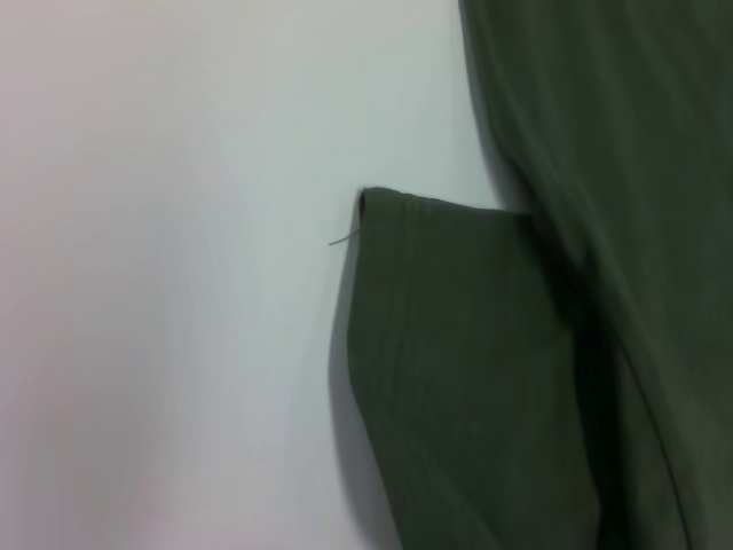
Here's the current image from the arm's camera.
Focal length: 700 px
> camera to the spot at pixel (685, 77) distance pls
Close to 31.1 centimetres.
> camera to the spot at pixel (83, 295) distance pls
Close to 18.4 centimetres.
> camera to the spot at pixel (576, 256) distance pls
Close to 23.7 centimetres.
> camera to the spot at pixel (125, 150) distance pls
Close to 20.3 centimetres.
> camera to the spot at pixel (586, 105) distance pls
Close to 27.8 centimetres.
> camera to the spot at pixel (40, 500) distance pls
Close to 16.4 centimetres.
